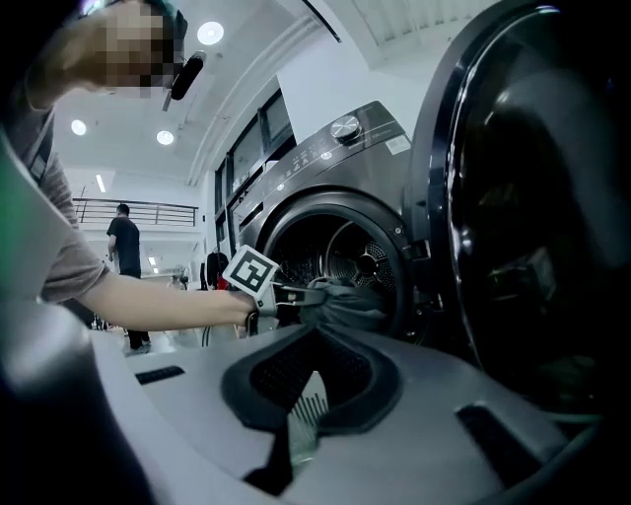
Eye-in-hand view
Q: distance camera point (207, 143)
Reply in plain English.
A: The camera sees point (207, 143) at a depth of 3.197m.
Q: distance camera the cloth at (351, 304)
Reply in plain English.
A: The camera sees the cloth at (351, 304) at a depth of 0.261m.
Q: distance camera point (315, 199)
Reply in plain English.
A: The camera sees point (315, 199) at a depth of 0.323m.
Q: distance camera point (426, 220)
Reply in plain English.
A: The camera sees point (426, 220) at a depth of 0.142m.
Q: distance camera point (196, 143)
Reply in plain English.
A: The camera sees point (196, 143) at a depth of 3.150m.
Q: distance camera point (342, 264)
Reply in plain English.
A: The camera sees point (342, 264) at a depth of 0.781m.
